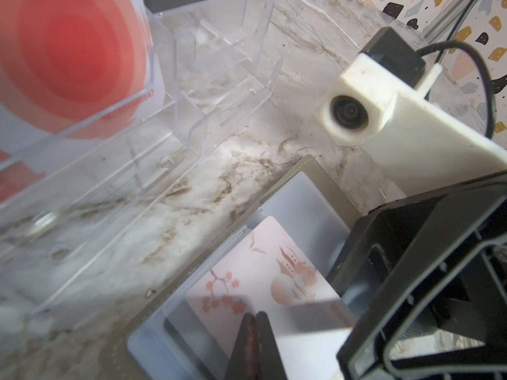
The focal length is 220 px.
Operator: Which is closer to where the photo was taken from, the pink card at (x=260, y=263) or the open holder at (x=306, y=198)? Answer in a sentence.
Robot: It looks like the pink card is nearer.
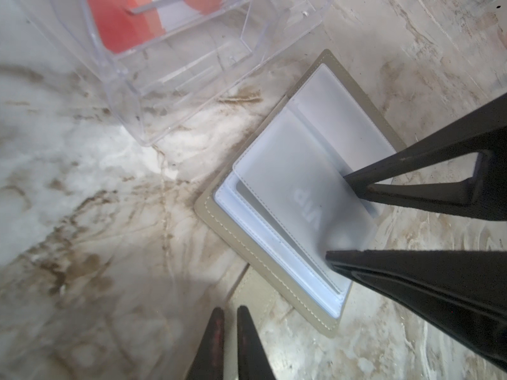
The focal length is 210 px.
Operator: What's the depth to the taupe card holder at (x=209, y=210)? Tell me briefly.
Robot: 10.5 centimetres or so.
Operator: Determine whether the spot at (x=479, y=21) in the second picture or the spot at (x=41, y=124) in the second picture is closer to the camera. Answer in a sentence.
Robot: The spot at (x=41, y=124) in the second picture is the nearer one.
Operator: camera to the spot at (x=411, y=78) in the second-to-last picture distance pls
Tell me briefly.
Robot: About 10.1 centimetres.
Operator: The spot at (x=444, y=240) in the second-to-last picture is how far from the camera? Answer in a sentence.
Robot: That's 7.5 centimetres.
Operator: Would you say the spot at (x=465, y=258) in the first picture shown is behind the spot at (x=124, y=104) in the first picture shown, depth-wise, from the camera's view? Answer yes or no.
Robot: No.
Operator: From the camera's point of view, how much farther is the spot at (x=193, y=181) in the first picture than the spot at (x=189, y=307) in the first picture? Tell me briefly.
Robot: 3.5 centimetres, approximately.
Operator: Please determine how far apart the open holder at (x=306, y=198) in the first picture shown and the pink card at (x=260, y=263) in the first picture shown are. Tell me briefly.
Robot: Approximately 5.8 centimetres.
